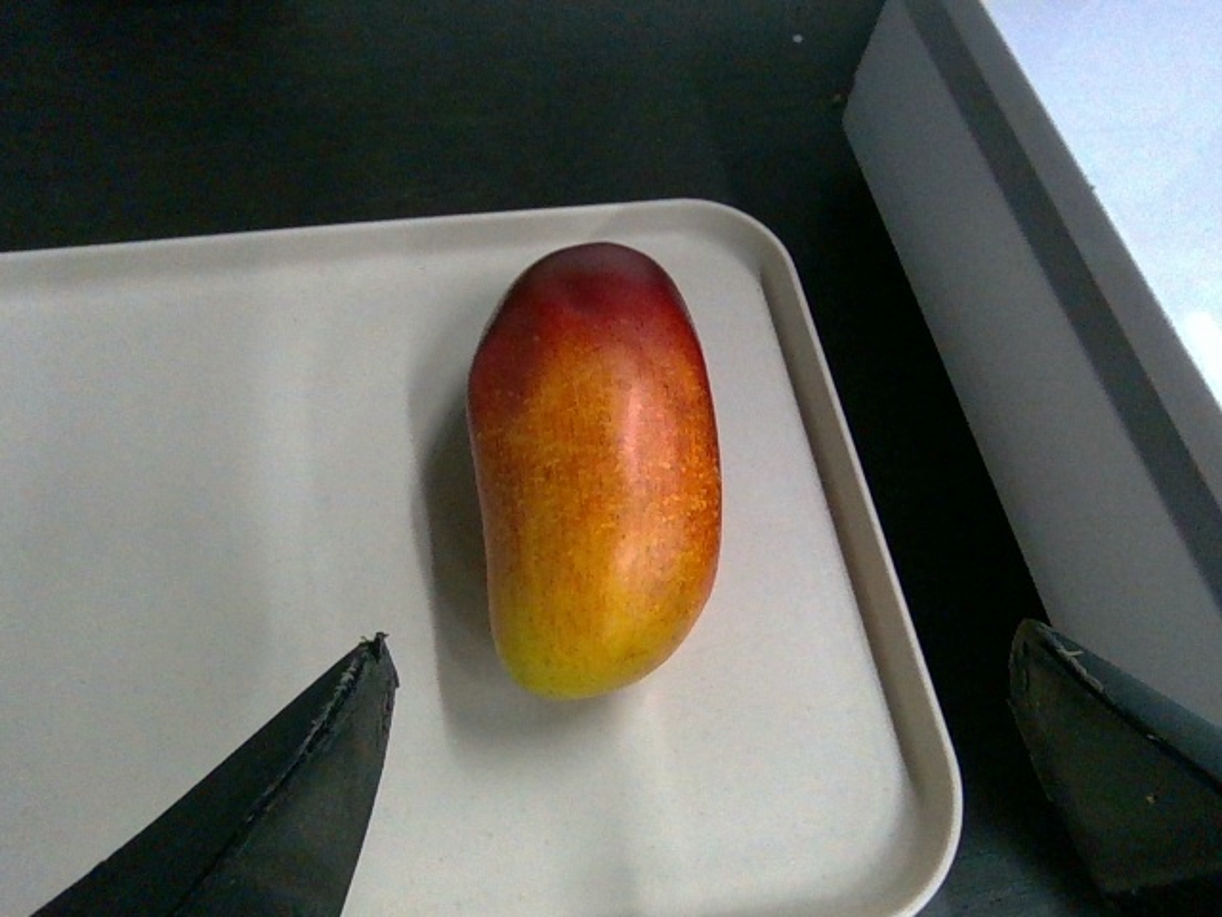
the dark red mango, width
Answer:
Around 55 mm
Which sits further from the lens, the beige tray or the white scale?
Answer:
The beige tray
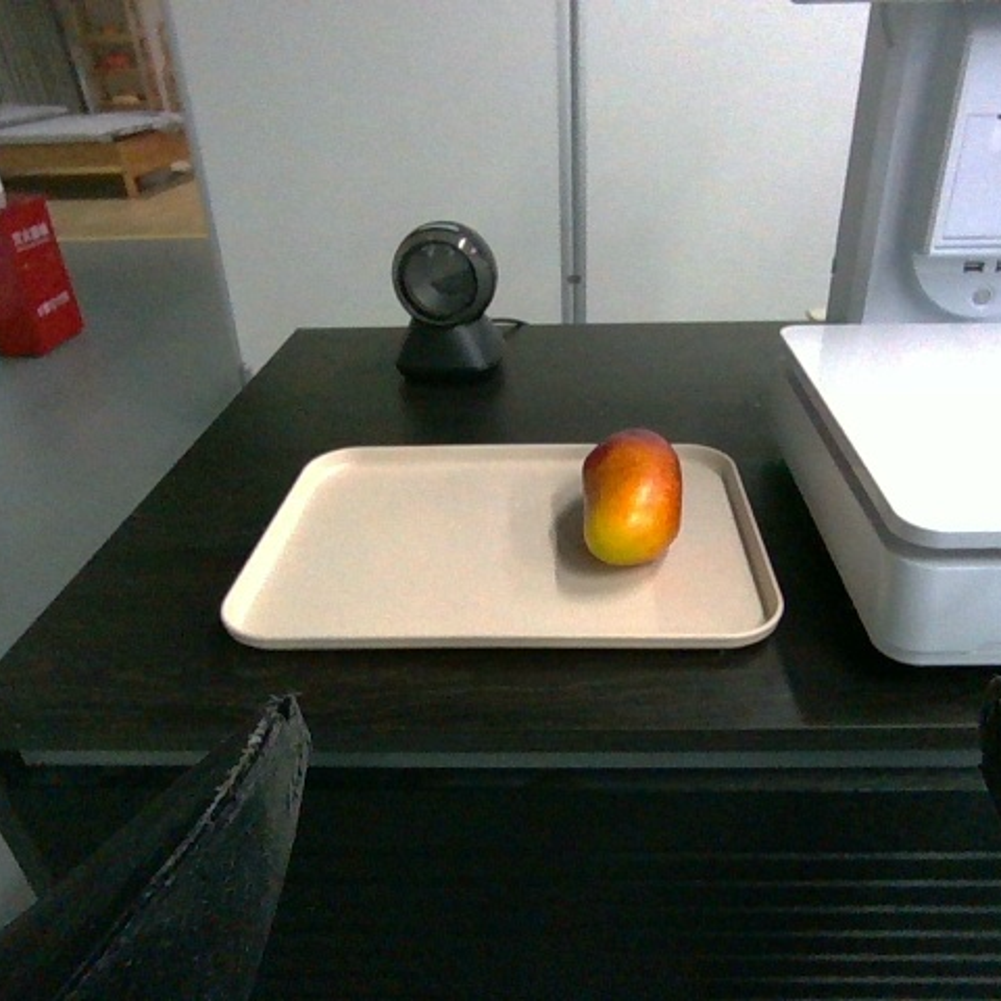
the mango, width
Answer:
Around 58 mm
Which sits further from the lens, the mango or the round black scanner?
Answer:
The round black scanner
